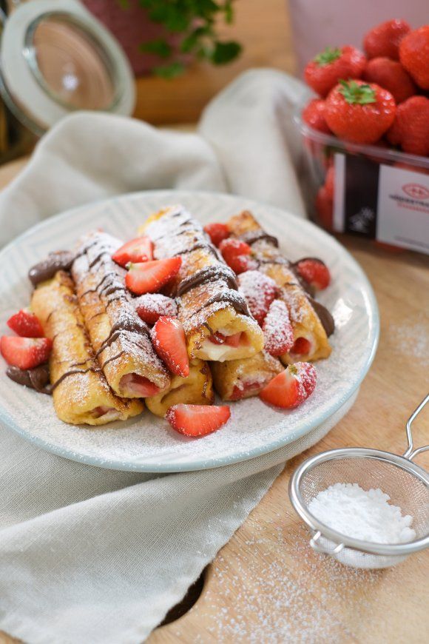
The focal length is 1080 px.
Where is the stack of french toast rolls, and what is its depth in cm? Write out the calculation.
Position in the image: (205, 310)
Edge pixels: (54, 346), (309, 294)
Size in pixels = √((309 − 54)² + (346 − 294)²) = 260 px
True size ≈ 14.3 cm
Depth = focal length × true size / size in pixels = 1080 × 14.3 / 260 = 59.4 cm
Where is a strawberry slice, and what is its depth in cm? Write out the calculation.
Position in the image: (197, 418)
Edge pixels: (167, 420), (229, 417)
Size in pixels = √((229 − 167)² + (420 − 417)²) = 62 px
True size ≈ 3.3 cm
Depth = focal length × true size / size in pixels = 1080 × 3.3 / 62 = 57.5 cm
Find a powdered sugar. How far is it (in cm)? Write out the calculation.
Position in the image: (362, 514)
Edge pixels: (313, 498), (415, 532)
Size in pixels = √((415 − 313)² + (532 − 498)²) = 108 px
True size ≈ 5.3 cm
Depth = focal length × true size / size in pixels = 1080 × 5.3 / 108 = 53.0 cm
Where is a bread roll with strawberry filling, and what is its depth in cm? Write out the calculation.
Position in the image: (115, 321)
Edge pixels: (83, 238), (144, 397)
Size in pixels = √((144 − 83)² + (397 − 238)²) = 170 px
True size ≈ 9.3 cm
Depth = focal length × true size / size in pixels = 1080 × 9.3 / 170 = 59.1 cm
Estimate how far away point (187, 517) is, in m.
0.555
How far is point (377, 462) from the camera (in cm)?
55.3
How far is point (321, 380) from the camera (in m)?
0.594
